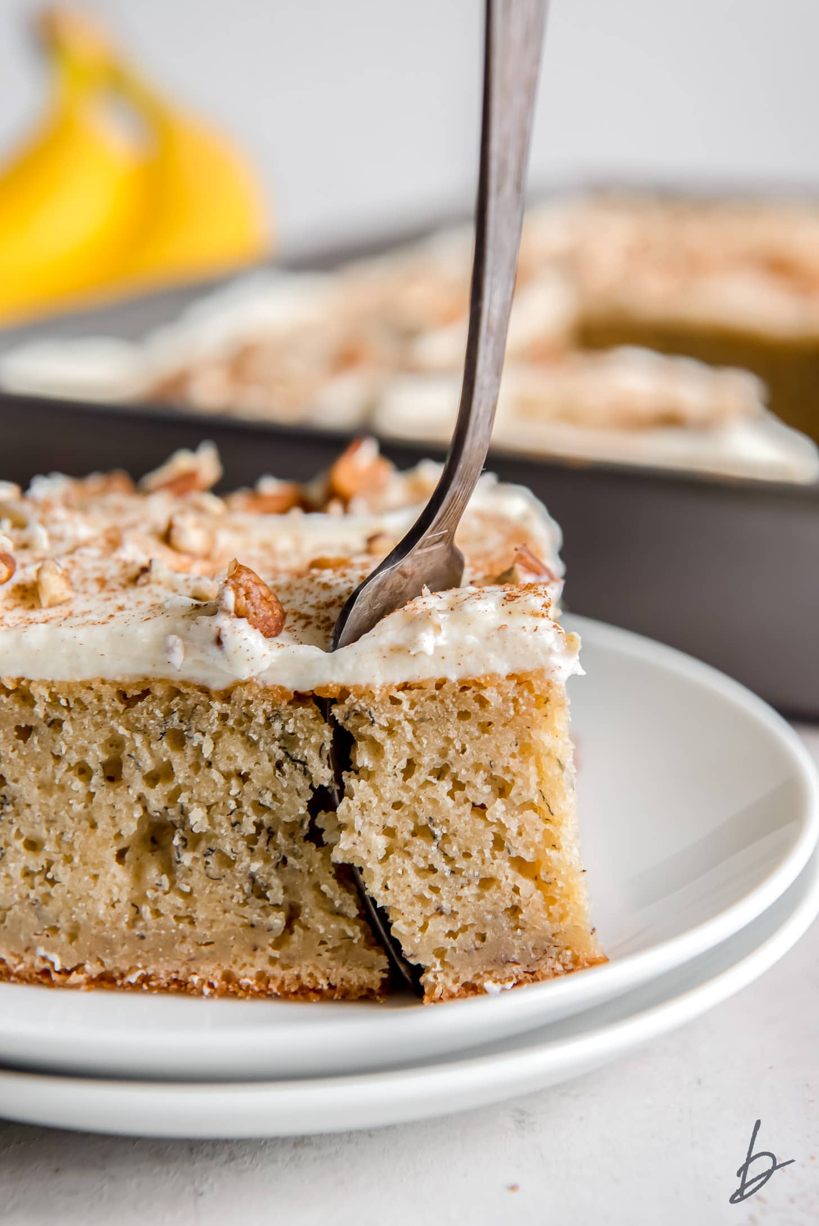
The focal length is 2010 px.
Question: What depth does the camera see the banana located at (192,195) at? Measure in cm. Tell me briefly.
Answer: 88.9 centimeters from the camera.

